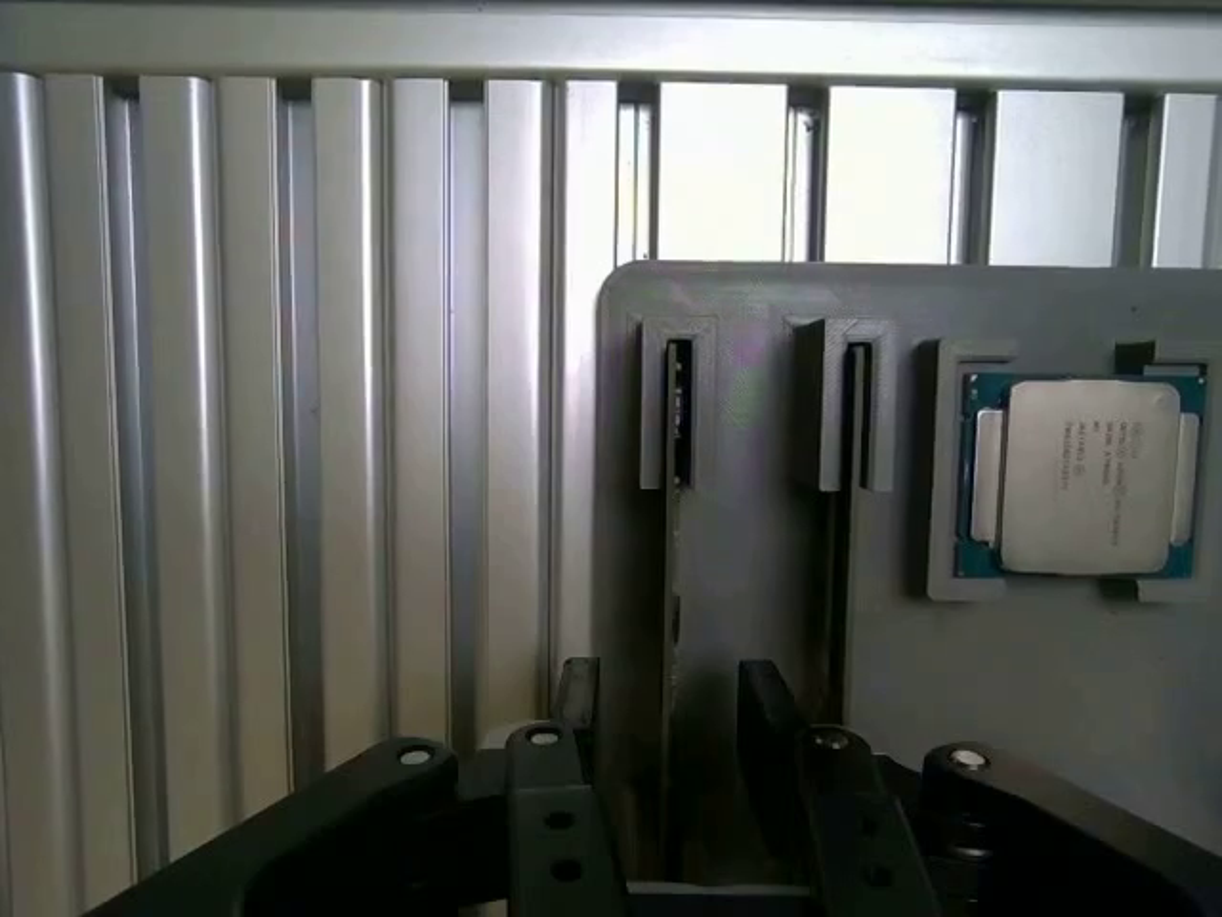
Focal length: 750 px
**Question:** The processor chip near (1093, 444): how wide? Round it.
**Answer:** Around 0.04 meters.

**Question:** what depth is the processor chip near (1093, 444) at
Round it.
**Answer:** Around 0.16 meters.

